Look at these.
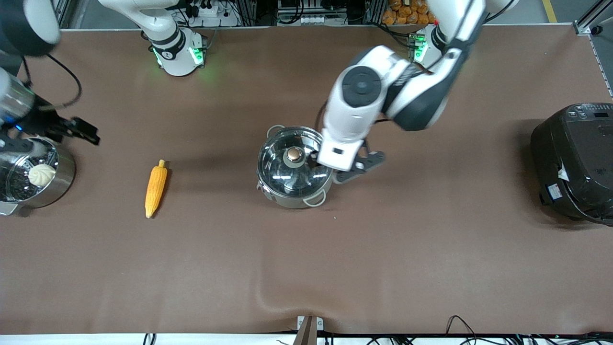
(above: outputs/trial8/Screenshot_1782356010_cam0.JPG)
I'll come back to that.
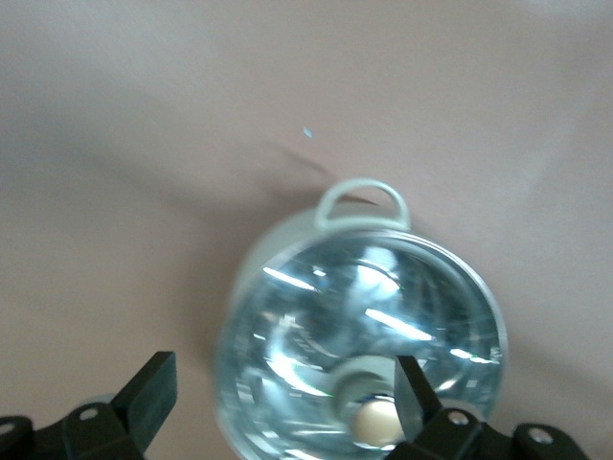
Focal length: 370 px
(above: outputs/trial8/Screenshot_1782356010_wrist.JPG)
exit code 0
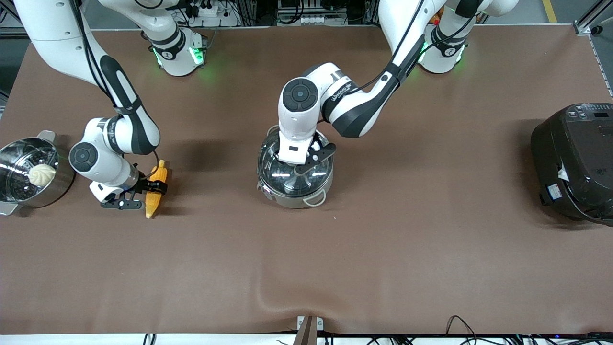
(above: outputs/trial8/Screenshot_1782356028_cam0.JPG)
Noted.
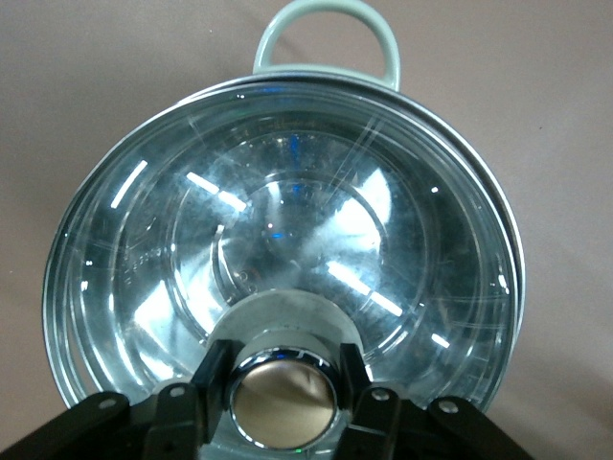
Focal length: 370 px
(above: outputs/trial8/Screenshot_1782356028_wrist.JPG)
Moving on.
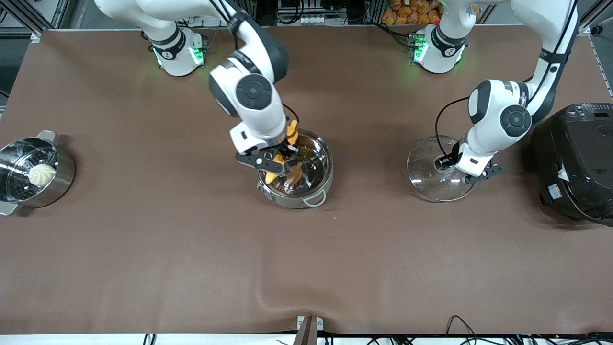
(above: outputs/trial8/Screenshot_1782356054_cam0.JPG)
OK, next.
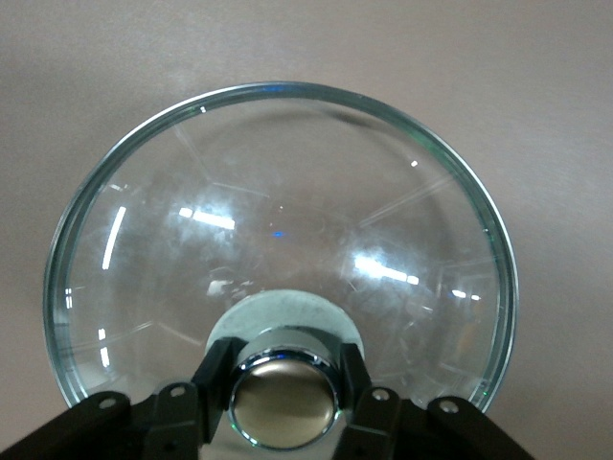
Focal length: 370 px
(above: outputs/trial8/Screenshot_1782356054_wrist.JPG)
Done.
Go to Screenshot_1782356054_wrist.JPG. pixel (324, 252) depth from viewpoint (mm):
222
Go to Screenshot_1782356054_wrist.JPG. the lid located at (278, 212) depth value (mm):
215
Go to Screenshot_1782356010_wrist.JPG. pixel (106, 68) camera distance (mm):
367
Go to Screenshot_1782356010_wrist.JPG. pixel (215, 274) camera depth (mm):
418
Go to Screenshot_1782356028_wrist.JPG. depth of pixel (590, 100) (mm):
299
